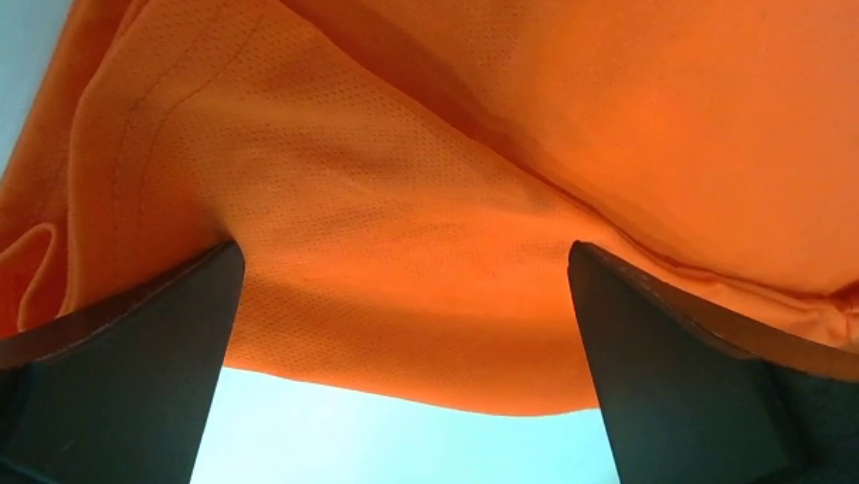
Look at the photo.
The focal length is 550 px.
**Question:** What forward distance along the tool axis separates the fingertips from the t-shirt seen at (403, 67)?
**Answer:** 0.025 metres

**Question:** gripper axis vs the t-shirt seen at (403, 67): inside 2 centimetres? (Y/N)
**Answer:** N

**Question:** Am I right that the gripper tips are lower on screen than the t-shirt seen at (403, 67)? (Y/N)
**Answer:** Y

